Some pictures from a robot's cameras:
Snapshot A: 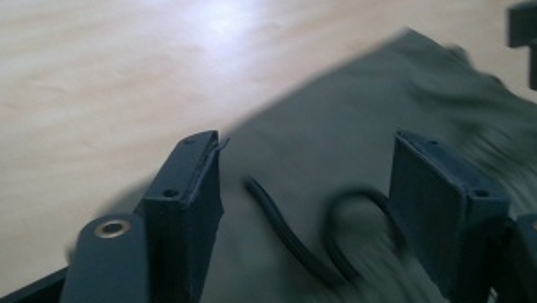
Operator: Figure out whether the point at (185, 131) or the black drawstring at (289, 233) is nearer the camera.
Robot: The black drawstring at (289, 233)
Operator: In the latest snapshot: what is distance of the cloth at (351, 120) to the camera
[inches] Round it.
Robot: Around 10 in
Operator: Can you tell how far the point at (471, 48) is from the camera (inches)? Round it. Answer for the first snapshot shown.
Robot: Around 13 in
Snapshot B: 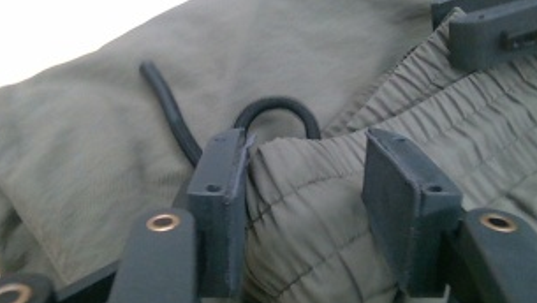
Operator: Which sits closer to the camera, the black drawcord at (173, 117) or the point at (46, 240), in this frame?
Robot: The point at (46, 240)
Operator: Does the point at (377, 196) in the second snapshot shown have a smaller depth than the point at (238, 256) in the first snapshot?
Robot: Yes
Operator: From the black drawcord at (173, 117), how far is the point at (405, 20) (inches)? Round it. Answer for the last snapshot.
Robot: Around 6 in
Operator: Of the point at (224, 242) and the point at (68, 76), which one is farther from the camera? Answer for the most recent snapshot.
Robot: The point at (68, 76)
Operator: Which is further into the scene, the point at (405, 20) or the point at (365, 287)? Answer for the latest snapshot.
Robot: The point at (405, 20)
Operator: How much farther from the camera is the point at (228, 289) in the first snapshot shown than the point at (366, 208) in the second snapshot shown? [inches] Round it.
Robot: 3 in
